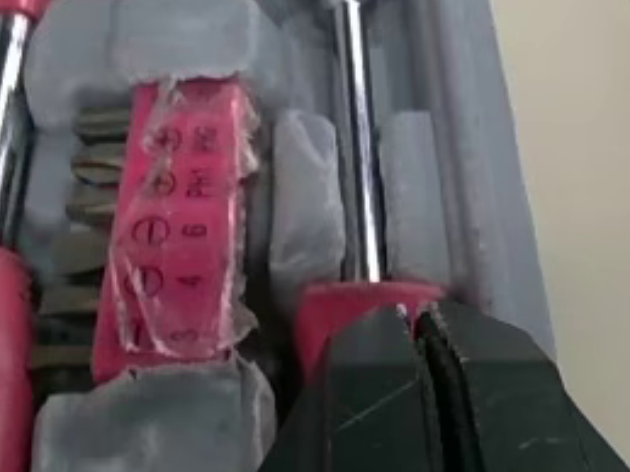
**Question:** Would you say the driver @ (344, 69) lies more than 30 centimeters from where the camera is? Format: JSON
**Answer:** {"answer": false}

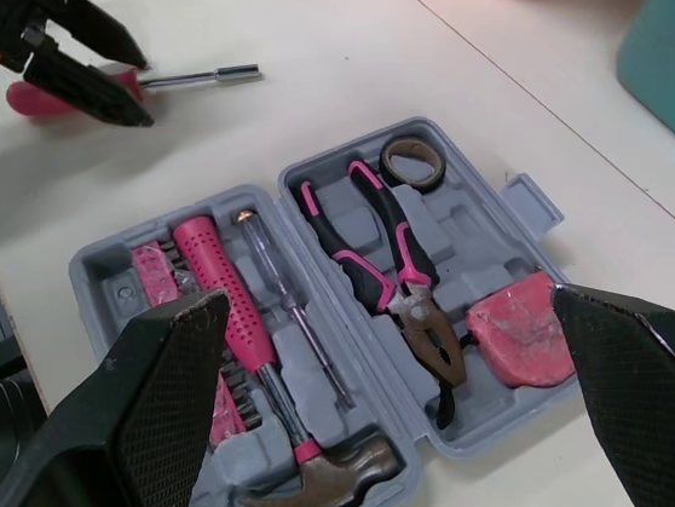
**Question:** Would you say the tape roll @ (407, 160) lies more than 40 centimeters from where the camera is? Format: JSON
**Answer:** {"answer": false}

